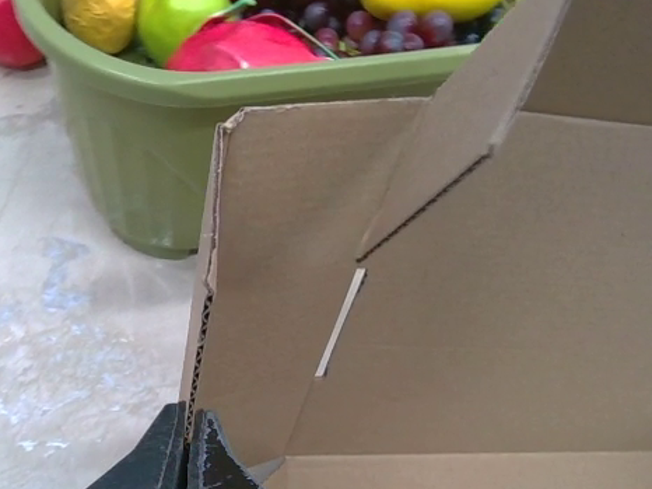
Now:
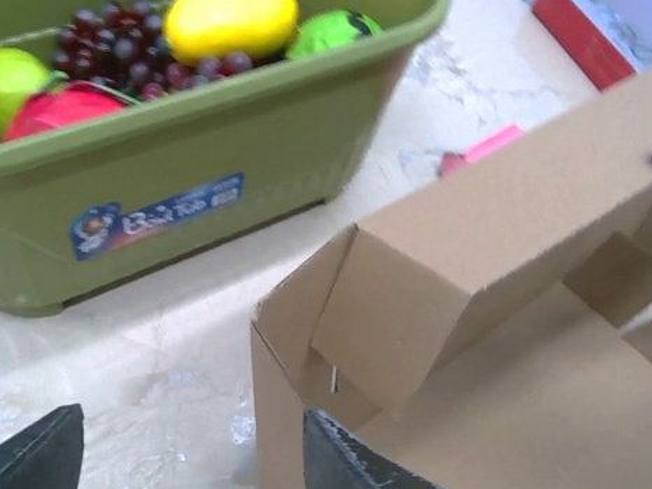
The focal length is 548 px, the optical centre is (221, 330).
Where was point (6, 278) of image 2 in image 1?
[149, 213]
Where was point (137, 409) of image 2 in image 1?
hidden
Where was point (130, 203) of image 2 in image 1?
hidden
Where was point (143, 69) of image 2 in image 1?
[321, 10]
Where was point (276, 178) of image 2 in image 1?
hidden
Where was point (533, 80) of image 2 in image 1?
out of view
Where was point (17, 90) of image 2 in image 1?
[192, 8]
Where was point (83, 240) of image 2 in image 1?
hidden
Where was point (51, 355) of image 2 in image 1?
[168, 301]
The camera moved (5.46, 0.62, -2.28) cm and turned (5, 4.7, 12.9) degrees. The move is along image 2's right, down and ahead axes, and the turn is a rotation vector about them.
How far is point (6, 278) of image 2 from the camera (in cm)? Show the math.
In image 1: (149, 213)
Lens distortion: small
With the camera's turn undone = (149, 213) rotated by (-5, -4.7, -12.9) degrees = (85, 284)
Shift in x = 85 - 6 = 79 px
Pixels from centre = 85 - 221 = -136 px
Depth = (focal length × move right - pixels from centre × move ahead) / shift = (548 × 5.46 - (-136) × (-2.28)) / 79 = (2992.08 - 310.08) / 79 = 2682 / 79 = 33.9 cm
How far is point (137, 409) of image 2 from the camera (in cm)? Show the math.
In image 1: hidden, so can't triangulate
Depth ≈ 36.2 cm
